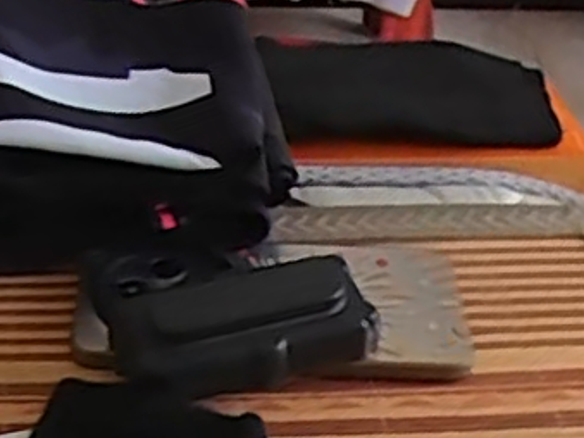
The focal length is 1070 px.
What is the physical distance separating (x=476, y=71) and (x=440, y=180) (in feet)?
0.39

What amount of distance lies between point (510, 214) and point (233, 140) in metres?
0.16

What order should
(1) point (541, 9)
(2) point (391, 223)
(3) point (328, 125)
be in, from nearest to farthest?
(2) point (391, 223) < (3) point (328, 125) < (1) point (541, 9)

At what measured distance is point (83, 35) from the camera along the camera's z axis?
1.881ft

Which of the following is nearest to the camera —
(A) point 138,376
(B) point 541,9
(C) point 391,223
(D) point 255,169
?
(A) point 138,376

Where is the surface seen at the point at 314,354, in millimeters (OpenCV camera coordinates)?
(9, 56, 446)

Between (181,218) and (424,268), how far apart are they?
0.12 metres

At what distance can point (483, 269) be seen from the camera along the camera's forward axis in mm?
527

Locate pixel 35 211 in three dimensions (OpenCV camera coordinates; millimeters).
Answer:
(-117, -4, 479)

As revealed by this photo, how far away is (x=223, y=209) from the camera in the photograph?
1.620 ft

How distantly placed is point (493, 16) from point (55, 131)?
1.57m

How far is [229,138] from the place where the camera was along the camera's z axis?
0.49 metres

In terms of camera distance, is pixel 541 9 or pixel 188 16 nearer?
pixel 188 16

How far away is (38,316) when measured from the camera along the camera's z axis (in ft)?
1.57

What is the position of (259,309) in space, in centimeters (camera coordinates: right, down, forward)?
(-1.4, 3.7, 43.8)

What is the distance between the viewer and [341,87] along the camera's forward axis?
2.149 feet

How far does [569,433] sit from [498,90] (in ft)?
0.91

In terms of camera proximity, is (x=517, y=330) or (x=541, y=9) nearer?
(x=517, y=330)

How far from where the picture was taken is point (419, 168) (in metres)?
0.60

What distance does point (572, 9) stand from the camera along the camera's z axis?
195.5 centimetres

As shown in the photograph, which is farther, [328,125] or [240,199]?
[328,125]

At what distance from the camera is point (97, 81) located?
530mm

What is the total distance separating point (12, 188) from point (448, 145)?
26.5 cm
